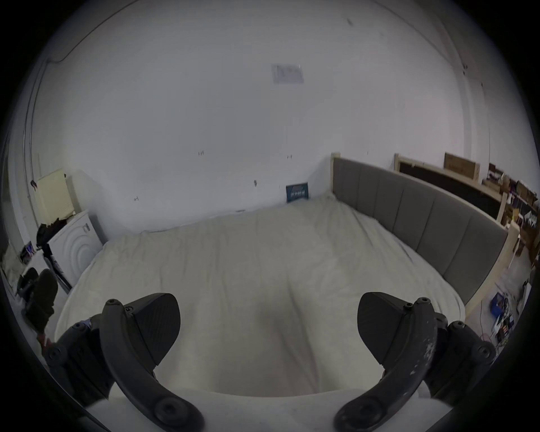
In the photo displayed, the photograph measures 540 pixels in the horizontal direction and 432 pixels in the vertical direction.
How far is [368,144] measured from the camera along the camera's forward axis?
3.814 feet

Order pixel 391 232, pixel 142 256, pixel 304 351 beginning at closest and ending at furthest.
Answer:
1. pixel 304 351
2. pixel 391 232
3. pixel 142 256

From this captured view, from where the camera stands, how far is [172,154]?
0.94 m

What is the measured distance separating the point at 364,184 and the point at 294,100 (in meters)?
0.75

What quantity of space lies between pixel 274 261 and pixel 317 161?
874 mm

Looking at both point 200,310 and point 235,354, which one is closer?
point 235,354

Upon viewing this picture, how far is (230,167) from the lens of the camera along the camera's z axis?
106.5 cm

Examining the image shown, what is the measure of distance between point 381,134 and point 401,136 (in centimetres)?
34.0

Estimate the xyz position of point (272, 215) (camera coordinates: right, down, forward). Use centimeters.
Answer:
(1.2, -0.8, 102.1)

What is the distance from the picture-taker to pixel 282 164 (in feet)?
3.69

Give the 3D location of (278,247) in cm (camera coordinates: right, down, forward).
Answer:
(3.7, 13.9, 71.0)

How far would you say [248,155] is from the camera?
105.5 centimetres

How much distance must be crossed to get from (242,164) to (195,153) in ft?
1.13

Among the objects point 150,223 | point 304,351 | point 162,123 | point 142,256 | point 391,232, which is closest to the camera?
point 304,351

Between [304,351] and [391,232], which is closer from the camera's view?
[304,351]

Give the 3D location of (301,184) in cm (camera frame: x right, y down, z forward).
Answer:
(24.3, -24.8, 121.4)

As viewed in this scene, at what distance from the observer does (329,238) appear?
702mm

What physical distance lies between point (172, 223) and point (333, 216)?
1186 mm

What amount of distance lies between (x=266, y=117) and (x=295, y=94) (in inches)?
11.38

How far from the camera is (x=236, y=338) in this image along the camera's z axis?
362mm

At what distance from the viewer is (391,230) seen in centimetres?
61.2

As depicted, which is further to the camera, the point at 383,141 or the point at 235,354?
the point at 383,141

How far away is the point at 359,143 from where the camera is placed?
45.13 inches
